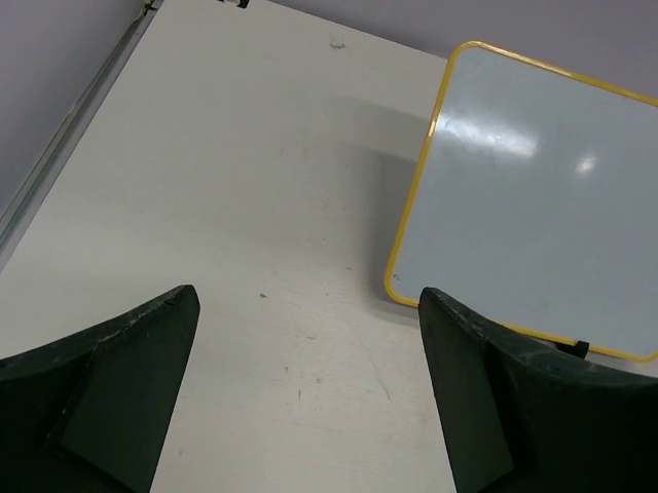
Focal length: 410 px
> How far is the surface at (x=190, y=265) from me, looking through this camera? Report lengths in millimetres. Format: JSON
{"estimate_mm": 427}
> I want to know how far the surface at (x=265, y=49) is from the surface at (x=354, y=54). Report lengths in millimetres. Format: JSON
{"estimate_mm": 139}
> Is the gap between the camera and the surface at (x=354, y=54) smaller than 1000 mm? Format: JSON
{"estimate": true}
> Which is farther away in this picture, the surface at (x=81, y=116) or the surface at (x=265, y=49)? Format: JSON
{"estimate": "surface at (x=265, y=49)"}
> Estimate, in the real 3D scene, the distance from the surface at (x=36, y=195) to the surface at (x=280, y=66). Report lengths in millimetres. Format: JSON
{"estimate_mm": 358}
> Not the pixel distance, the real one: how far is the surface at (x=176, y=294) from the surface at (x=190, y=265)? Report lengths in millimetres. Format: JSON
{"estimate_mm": 306}
